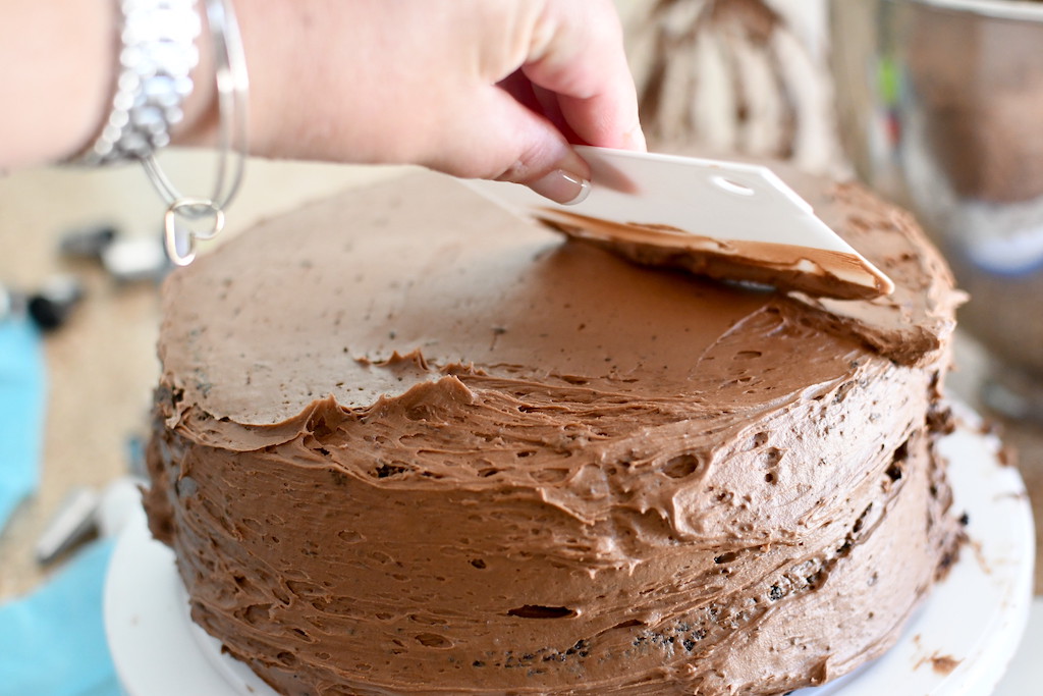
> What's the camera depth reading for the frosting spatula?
17.0 in
